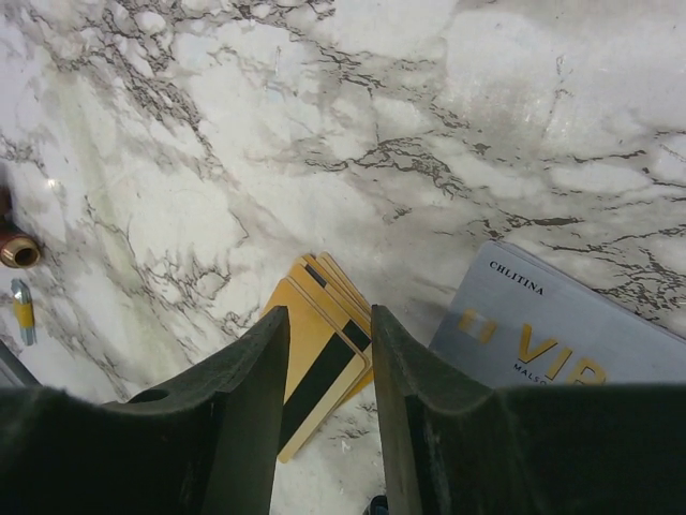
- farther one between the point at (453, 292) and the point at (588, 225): point at (453, 292)
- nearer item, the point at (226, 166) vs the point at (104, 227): point at (226, 166)
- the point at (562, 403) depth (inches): 1.3
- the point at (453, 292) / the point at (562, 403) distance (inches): 4.7
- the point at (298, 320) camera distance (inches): 7.4
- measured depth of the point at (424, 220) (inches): 6.0
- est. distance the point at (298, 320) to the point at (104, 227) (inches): 6.9
